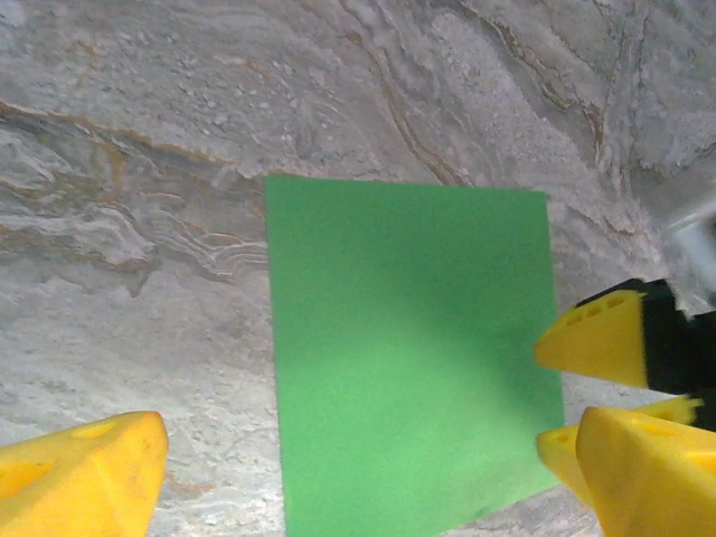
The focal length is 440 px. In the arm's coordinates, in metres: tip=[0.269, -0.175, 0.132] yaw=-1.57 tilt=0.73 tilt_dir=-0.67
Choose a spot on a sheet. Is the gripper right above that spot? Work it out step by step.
Sheet: at (408, 347)
Spot straight below the gripper: (241, 372)
Error right in the image ~ 0.091 m
Error up in the image ~ 0.008 m
Image right, in the arm's axes = (cos(yaw), sin(yaw)) = (cos(-1.57), sin(-1.57)) = (0.001, -1.000)
Image up, in the arm's axes = (-sin(yaw), cos(yaw)) = (1.000, 0.001)
Move = error right * image right + error up * image up = 0.091 * (0.001, -1.000) + 0.008 * (1.000, 0.001) = (0.008, -0.091) m
New position = tip + move = (0.269, -0.175) + (0.008, -0.091) = (0.277, -0.266) m
Length of the move = sqrt(0.008**2 + (-0.091)**2) = 0.091 m
Lined up (within 0.02 m)? 0.091 >= 0.02, so no
